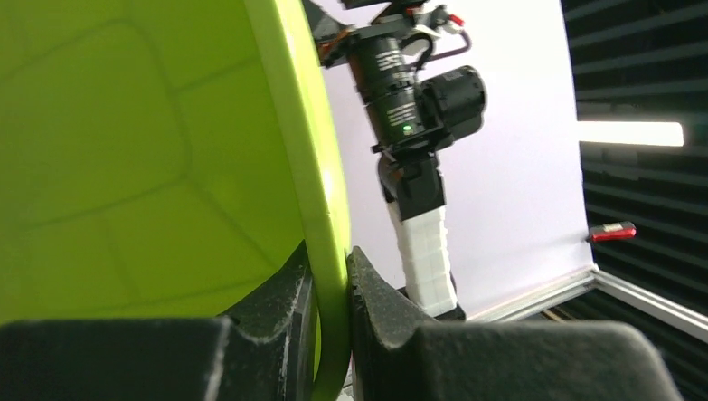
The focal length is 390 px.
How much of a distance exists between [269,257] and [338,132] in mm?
641

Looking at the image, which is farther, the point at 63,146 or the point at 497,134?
the point at 497,134

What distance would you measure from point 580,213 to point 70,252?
0.97 m

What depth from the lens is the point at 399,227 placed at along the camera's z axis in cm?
48.7

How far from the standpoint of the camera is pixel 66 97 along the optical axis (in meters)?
0.17

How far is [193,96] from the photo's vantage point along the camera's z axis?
156mm

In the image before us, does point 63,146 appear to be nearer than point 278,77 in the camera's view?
No

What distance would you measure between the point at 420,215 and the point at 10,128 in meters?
0.38

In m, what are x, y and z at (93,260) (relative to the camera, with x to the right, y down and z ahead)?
(-0.128, 0.029, 0.185)

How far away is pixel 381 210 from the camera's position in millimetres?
828

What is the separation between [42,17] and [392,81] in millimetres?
298

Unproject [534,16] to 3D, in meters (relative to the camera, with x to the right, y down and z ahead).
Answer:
(0.361, -0.367, 0.796)

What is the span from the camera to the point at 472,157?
2.717 feet

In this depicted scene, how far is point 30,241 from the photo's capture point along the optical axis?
0.19 m

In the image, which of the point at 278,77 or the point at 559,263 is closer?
the point at 278,77

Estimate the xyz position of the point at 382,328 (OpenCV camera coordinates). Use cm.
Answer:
(0.5, 2.4, 7.3)

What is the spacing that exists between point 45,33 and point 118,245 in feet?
0.32

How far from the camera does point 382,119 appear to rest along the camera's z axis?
0.41 meters

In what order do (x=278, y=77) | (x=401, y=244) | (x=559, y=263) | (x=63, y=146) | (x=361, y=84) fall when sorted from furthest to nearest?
(x=559, y=263), (x=401, y=244), (x=361, y=84), (x=63, y=146), (x=278, y=77)

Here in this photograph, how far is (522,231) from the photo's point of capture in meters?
0.88

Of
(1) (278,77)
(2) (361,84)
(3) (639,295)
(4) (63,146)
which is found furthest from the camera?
(3) (639,295)

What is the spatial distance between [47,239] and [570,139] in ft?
3.06

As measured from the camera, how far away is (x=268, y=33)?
0.10 metres
